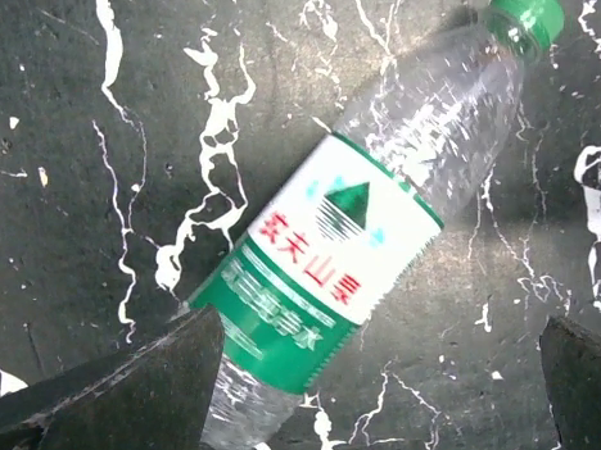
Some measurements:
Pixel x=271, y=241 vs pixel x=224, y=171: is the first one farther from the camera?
no
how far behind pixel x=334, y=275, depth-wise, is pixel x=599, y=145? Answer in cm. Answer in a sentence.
The depth gap between pixel x=334, y=275 and the farther pixel x=599, y=145 is 5.9 centimetres.
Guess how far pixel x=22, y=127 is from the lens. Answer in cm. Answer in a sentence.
The estimated depth of pixel x=22, y=127 from the camera is 25.2 centimetres.
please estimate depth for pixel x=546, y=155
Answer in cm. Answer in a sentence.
From the look of it, pixel x=546, y=155 is 27.1 centimetres from the camera.
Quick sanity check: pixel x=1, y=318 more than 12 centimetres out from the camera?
yes
